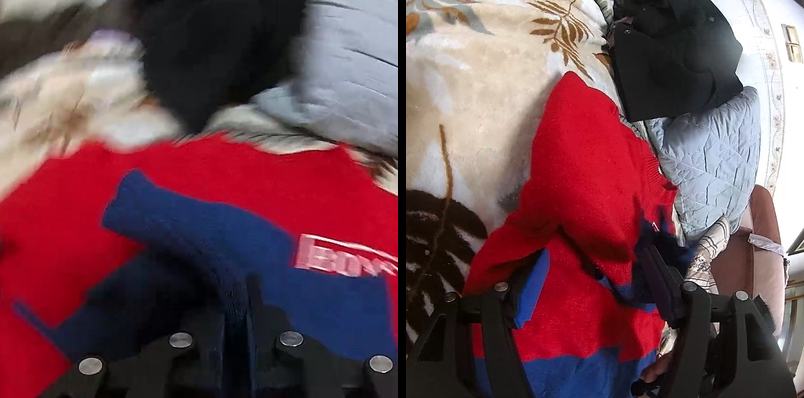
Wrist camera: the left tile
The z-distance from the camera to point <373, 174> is 10.4 in.
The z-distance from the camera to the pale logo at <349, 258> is 7.0 in.
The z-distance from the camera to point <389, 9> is 9.2 in.
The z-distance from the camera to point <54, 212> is 7.6 in.
